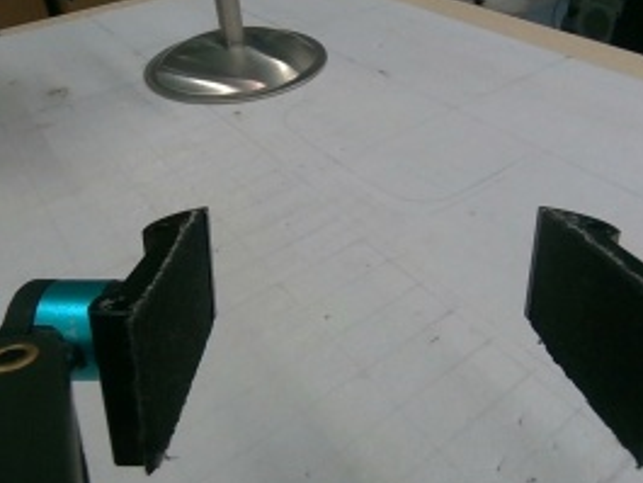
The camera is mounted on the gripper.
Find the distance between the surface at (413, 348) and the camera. 0.207 meters
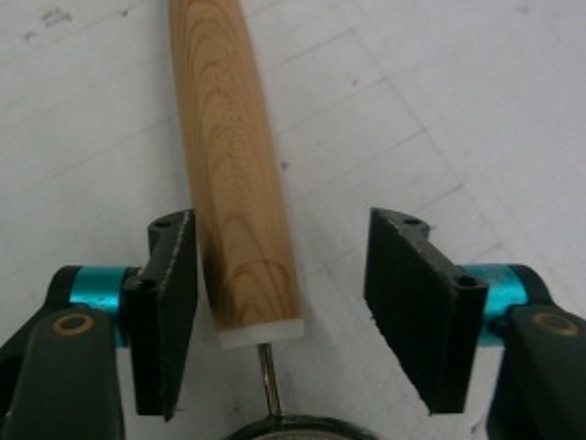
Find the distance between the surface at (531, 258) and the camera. 0.135 meters
